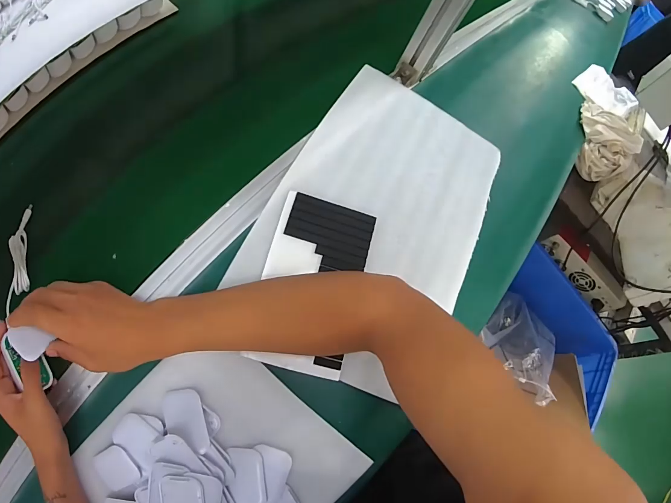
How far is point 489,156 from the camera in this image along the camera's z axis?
1.708 feet

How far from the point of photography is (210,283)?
398 mm

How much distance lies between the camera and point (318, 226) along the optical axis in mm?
433

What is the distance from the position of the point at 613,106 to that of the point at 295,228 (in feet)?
2.686

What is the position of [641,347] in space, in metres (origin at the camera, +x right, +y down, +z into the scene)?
(0.810, 0.265, 0.713)

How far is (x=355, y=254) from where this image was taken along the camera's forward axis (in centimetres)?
43.1

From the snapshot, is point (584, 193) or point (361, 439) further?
point (584, 193)

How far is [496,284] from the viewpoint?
45.9 centimetres

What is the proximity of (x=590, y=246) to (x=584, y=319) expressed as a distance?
25.0 centimetres

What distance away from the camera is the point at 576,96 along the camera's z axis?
0.660m

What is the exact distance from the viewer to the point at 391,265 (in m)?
0.435

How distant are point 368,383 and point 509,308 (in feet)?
1.745

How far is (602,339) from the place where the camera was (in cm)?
76.8

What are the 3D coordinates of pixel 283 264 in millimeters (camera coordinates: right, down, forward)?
(-59, 15, 413)

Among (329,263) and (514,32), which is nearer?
(329,263)

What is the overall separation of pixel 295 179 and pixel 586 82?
76.6cm

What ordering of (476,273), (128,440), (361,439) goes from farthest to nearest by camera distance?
(476,273)
(361,439)
(128,440)

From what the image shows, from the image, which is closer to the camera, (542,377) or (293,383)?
(293,383)

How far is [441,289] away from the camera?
44.1cm

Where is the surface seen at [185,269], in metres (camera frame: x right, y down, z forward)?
(-0.170, 0.021, 0.395)

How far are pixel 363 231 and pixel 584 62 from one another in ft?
2.769

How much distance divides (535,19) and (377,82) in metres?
0.619

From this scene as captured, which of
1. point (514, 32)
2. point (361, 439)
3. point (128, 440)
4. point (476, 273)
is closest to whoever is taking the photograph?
point (128, 440)
